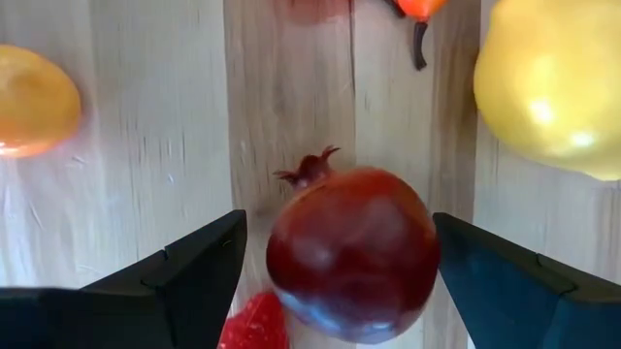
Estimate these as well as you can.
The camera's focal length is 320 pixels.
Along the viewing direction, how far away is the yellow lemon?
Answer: around 7.7 cm
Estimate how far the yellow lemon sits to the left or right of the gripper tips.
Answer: 5.0 cm right
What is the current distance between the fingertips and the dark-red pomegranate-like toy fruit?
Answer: around 3.6 cm
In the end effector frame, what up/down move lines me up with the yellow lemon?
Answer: 5.1 cm up
